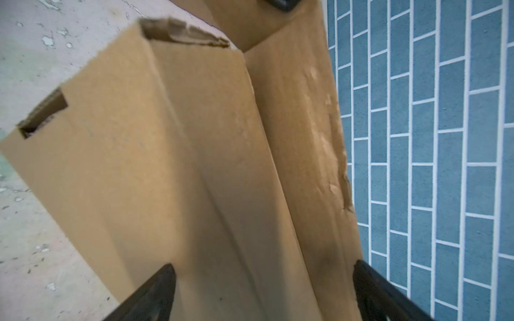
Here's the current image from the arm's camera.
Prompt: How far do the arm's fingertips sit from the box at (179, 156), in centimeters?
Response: Roughly 6.7 cm.

